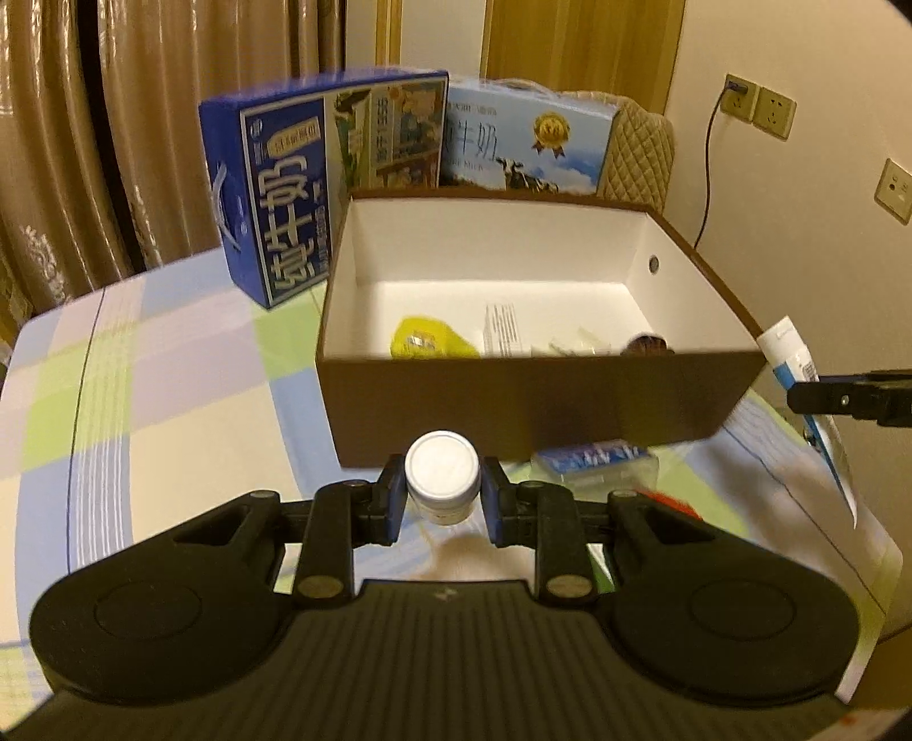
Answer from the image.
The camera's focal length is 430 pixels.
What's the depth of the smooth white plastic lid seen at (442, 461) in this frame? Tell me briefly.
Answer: Close to 5.2 inches.
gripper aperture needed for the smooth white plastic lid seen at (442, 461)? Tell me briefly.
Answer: I'd say 0.9 inches.
